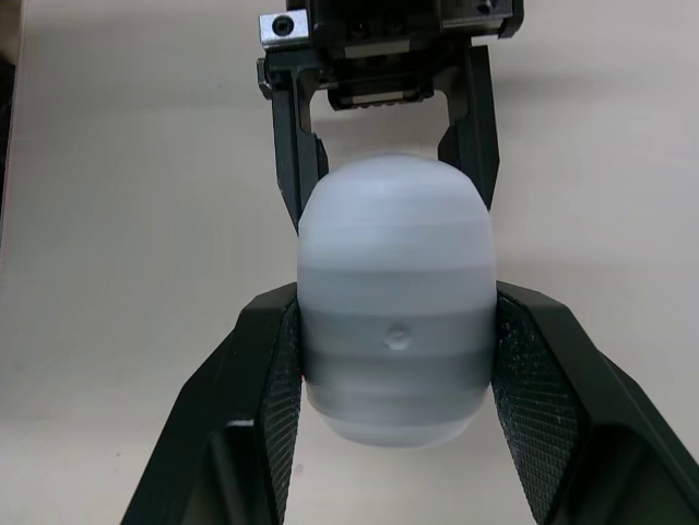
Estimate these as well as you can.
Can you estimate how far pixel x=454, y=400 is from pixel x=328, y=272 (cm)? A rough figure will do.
4
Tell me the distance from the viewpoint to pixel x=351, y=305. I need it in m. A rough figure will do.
0.08
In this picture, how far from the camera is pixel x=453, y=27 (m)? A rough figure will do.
0.13
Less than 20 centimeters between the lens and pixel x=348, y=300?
yes
